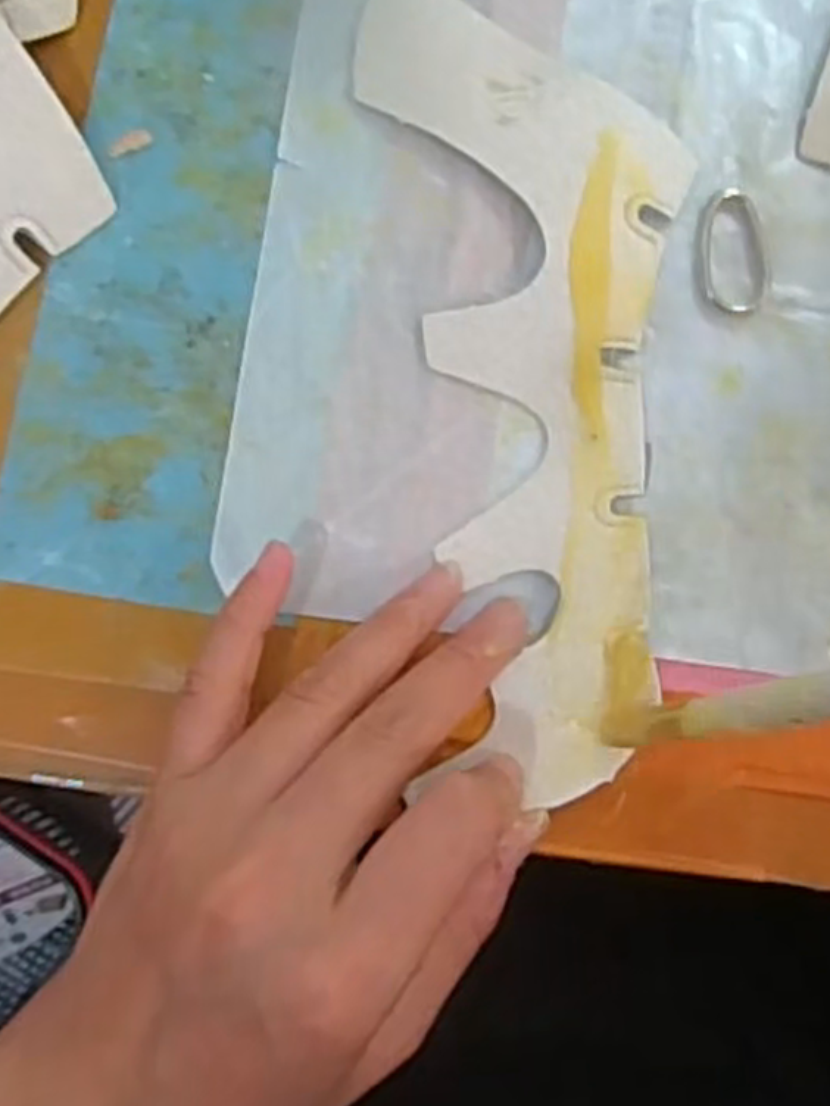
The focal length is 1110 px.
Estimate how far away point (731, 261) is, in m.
0.29
